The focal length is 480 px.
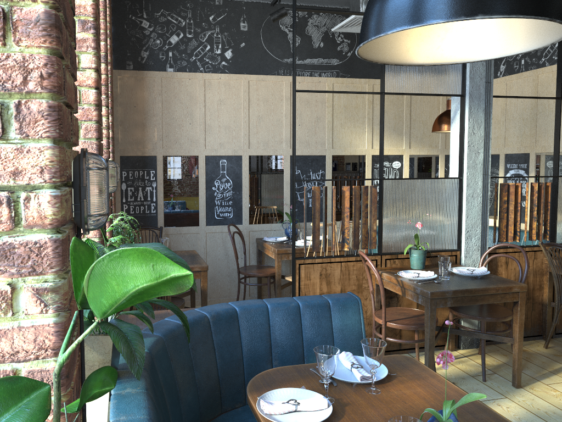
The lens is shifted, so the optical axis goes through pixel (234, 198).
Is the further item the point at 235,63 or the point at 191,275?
the point at 235,63

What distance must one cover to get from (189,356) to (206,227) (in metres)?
3.12

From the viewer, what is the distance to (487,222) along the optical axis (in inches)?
157

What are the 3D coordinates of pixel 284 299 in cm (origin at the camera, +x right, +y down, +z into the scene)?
(27, 54, 259)

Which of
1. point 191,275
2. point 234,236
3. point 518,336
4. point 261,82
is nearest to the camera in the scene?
point 191,275

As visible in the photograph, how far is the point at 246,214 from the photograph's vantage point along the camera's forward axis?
5.37 m

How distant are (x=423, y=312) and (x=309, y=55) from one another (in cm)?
314

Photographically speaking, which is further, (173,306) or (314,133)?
(314,133)

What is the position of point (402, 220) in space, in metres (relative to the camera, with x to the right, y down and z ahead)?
(1.34, 0.18, 3.88)

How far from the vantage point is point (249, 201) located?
17.7 ft

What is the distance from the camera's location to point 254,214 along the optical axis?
5407mm

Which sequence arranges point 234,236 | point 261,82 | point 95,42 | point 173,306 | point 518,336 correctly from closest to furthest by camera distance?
point 173,306 < point 95,42 < point 518,336 < point 234,236 < point 261,82

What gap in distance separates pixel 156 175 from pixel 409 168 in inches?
118

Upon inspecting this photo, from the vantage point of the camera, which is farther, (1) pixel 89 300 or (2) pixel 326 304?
(2) pixel 326 304

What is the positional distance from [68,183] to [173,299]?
10.5 ft

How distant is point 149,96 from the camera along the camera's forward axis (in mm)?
5065

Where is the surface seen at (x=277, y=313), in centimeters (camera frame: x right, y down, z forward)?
(22, 59, 249)

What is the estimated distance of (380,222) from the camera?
3812mm

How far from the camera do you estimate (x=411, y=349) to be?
12.9ft

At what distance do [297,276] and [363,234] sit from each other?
620 millimetres

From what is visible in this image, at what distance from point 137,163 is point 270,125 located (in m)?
1.52

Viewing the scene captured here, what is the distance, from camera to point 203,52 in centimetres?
518

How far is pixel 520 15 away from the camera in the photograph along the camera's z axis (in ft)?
3.53
